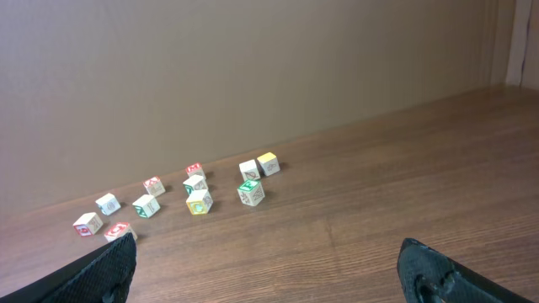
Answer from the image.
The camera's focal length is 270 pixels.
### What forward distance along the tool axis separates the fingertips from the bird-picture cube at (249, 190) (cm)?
Approximately 29.8 centimetres.

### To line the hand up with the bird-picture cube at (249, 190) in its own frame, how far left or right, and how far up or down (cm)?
Move the gripper 2.9 centimetres to the left and 16.7 centimetres down.

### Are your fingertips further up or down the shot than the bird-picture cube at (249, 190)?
In the shot, the fingertips appear further down.

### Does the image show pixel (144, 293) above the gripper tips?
No.

